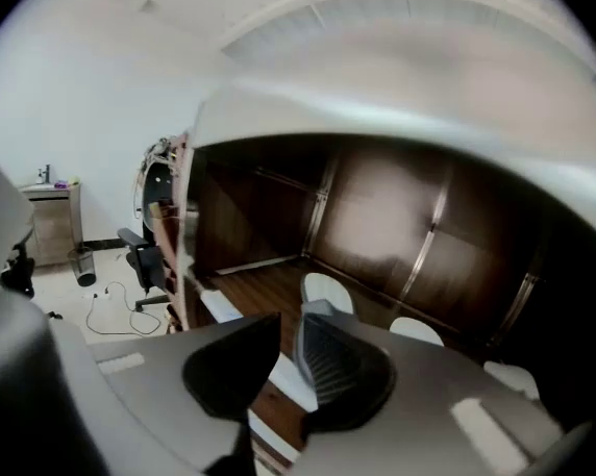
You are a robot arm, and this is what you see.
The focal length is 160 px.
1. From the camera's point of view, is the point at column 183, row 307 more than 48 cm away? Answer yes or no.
no
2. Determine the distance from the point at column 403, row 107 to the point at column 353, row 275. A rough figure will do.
48 cm
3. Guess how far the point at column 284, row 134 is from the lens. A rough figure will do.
13 cm
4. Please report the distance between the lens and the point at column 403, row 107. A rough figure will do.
8 cm
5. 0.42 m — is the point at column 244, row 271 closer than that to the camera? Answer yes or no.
yes
